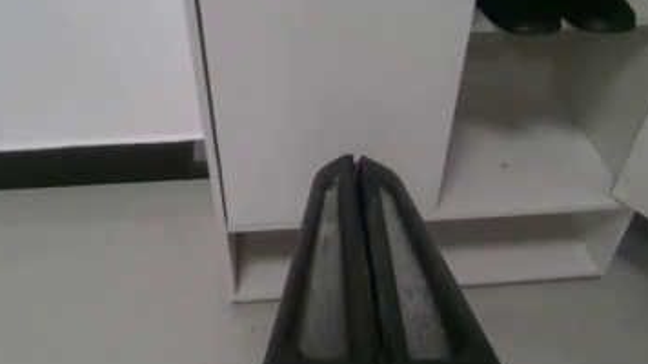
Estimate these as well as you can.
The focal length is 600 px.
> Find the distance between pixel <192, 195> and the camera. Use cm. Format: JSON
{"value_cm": 103.9}
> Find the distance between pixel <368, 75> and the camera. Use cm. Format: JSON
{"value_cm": 65.3}
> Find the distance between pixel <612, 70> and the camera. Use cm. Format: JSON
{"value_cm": 87.2}
